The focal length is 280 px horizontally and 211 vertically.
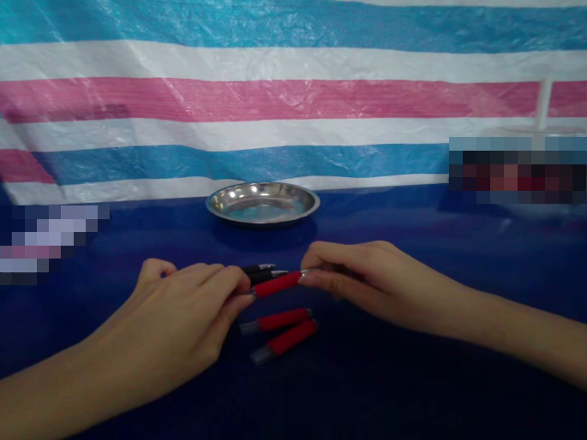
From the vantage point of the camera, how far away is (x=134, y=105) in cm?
34.5

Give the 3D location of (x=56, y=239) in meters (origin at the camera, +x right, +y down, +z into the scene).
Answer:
(-0.386, 0.043, 0.415)

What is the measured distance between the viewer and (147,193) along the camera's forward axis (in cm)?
45.8

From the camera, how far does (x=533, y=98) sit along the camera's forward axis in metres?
0.497

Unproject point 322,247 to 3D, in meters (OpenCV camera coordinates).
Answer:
(0.019, 0.024, 0.202)

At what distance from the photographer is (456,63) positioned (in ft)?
1.431

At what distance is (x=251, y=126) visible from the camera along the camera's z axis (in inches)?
15.46

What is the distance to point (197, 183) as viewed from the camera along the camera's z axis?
0.460 metres

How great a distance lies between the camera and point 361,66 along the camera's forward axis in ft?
1.278

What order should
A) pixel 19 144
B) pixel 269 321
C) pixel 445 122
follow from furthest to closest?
pixel 445 122, pixel 19 144, pixel 269 321

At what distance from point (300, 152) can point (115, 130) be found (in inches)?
11.77

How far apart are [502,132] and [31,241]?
0.792 metres

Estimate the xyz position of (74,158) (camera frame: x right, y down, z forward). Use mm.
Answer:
(-348, -127, 385)

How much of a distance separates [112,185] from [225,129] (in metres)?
0.238

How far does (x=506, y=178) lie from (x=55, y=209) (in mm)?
917

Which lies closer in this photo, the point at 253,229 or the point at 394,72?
the point at 253,229

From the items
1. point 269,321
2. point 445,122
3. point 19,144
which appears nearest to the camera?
point 269,321

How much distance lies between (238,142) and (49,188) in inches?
12.63

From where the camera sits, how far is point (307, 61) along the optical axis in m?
0.364

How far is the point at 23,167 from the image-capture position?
1.184 ft

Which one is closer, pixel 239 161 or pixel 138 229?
pixel 239 161

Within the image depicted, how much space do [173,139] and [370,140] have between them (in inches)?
12.66

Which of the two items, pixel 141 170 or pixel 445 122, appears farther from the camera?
pixel 445 122
